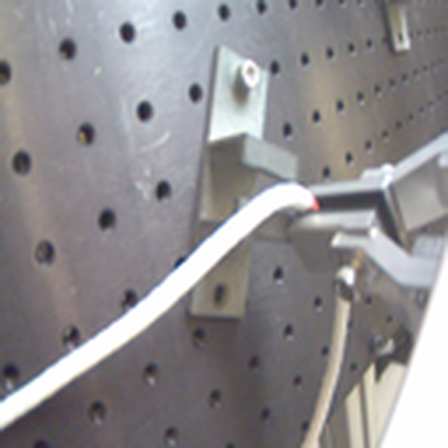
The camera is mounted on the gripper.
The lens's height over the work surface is 12.9 cm.
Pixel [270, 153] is 2.8 cm above the work surface.
